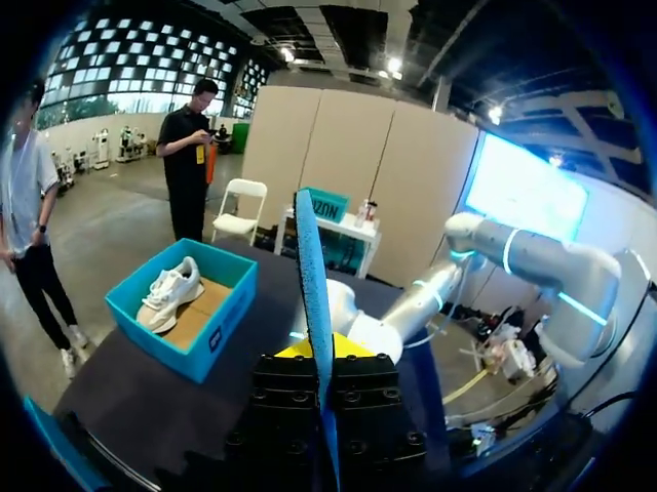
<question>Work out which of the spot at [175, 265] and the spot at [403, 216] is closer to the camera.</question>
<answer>the spot at [175, 265]</answer>
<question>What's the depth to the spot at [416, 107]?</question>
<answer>1.47 metres</answer>
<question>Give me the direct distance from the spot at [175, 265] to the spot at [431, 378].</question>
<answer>0.91 metres</answer>
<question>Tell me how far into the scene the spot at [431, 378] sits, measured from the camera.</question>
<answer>0.54 metres</answer>
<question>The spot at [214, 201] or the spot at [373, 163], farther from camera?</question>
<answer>the spot at [214, 201]</answer>
